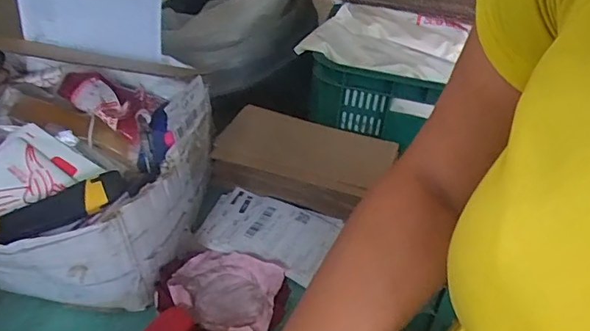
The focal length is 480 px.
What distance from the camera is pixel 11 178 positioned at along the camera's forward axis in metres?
0.555

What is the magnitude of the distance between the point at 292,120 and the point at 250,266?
258 millimetres

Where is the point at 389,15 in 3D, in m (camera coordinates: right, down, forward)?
(0.171, -0.273, 0.865)

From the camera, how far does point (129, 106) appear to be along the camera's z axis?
0.630 metres

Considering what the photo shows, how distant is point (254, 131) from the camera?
2.441ft

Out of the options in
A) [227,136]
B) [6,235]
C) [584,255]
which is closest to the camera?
[584,255]

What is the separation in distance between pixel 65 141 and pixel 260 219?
27.1 cm

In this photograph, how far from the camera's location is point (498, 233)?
7.49 inches

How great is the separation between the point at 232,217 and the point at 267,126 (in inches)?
6.07

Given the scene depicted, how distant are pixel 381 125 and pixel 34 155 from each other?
0.479m

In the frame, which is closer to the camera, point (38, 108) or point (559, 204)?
point (559, 204)

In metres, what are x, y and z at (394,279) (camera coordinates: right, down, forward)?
(0.068, 0.078, 0.330)

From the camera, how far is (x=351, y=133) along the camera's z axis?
2.470 ft

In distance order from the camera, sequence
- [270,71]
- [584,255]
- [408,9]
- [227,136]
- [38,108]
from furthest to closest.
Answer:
[270,71]
[408,9]
[227,136]
[38,108]
[584,255]

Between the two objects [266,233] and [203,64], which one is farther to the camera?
[203,64]

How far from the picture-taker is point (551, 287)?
6.71 inches

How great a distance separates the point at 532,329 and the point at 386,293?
0.160 meters

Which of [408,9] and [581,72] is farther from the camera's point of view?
[408,9]

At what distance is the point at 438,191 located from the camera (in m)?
0.324

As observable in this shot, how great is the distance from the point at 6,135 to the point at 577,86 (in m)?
0.613

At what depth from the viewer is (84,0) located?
2.386 feet

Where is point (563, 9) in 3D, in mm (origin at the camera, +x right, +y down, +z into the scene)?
(111, -64, 193)

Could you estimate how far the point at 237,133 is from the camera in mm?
730
